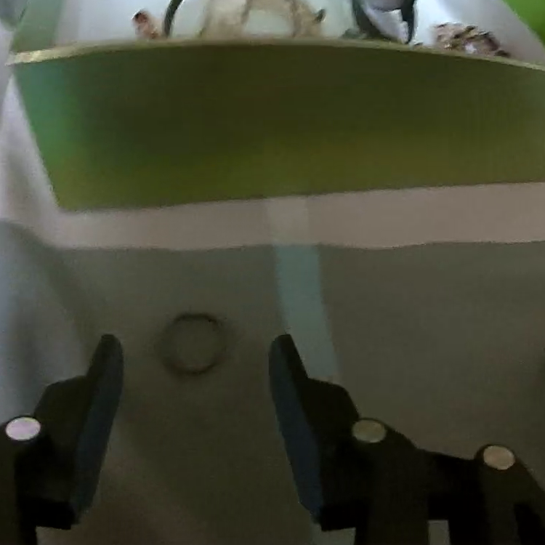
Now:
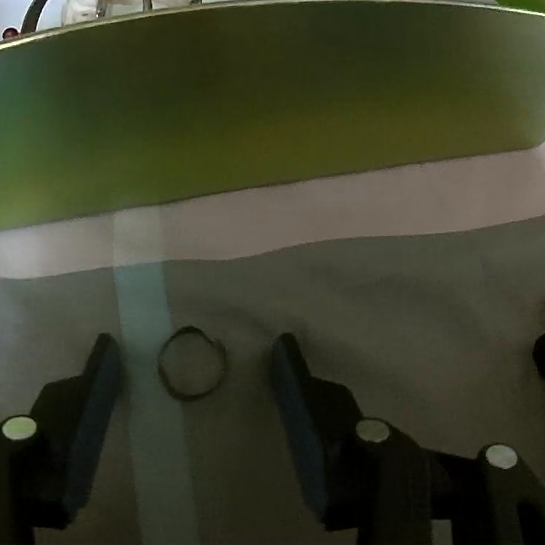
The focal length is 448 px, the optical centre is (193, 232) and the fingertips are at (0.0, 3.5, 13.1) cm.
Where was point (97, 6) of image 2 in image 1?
[243, 9]
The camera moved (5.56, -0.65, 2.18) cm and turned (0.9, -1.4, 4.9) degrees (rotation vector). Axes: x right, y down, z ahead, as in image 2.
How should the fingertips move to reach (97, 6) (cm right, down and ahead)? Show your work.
Match in image 1: (243, 9)
Lens distortion: too large to triangulate
Estimated depth ≈ 16.0 cm
Right of the camera ≈ -3.8 cm
Down from the camera ≈ -9.1 cm
Offset = (right, down, depth) − fingertips = (-3.8, -9.1, 16.0) − (0.0, 3.5, 13.1) = (-3.8, -12.6, 2.9) cm
Between the fingers? no
